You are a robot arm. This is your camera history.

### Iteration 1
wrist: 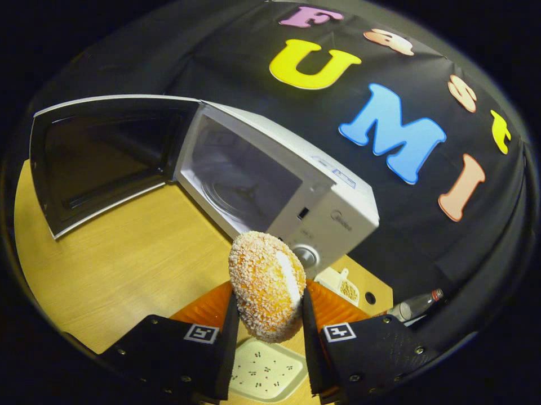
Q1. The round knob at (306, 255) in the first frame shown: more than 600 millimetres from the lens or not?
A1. no

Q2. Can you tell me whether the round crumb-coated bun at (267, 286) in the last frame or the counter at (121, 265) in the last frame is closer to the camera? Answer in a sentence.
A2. Pretty sure it's the round crumb-coated bun.


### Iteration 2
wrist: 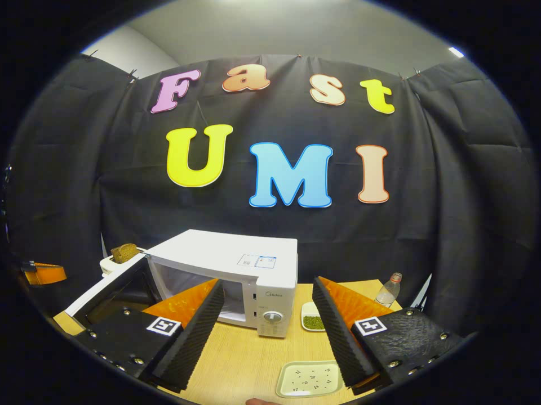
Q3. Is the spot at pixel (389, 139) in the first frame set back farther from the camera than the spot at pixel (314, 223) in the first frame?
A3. yes

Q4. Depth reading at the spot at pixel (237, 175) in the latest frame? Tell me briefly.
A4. Maybe 716 millimetres.

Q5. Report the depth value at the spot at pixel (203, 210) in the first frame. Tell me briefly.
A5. Looks like 396 millimetres.

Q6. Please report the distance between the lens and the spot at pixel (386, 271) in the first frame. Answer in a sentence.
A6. It's about 576 millimetres away.

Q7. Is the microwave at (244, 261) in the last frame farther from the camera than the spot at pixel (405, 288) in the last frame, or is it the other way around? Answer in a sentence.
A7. The spot at pixel (405, 288) in the last frame is more distant.

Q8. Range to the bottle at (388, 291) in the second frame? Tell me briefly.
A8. Around 345 millimetres.

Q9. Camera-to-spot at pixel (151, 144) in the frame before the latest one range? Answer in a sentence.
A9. The camera is 275 millimetres from the spot at pixel (151, 144) in the frame before the latest one.

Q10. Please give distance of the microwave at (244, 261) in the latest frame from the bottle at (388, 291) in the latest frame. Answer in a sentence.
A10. That's roughly 394 millimetres.

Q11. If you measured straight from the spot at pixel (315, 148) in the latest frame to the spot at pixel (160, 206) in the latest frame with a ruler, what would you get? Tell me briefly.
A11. Just about 761 millimetres.

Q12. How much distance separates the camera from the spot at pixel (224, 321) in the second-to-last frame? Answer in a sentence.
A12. It's about 74 millimetres away.

